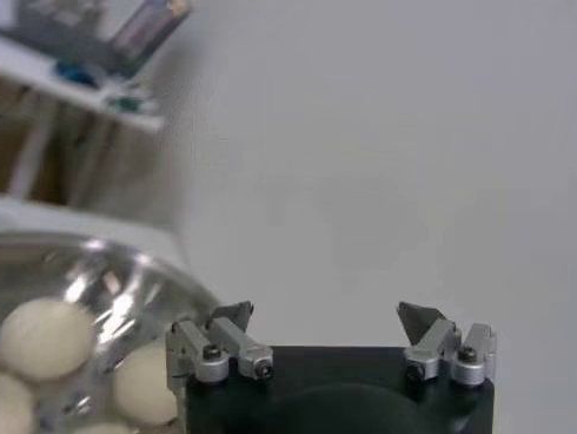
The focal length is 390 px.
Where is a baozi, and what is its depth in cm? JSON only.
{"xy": [44, 340], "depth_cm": 33.1}
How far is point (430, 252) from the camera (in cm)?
45.1
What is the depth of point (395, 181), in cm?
51.0
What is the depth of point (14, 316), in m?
0.343
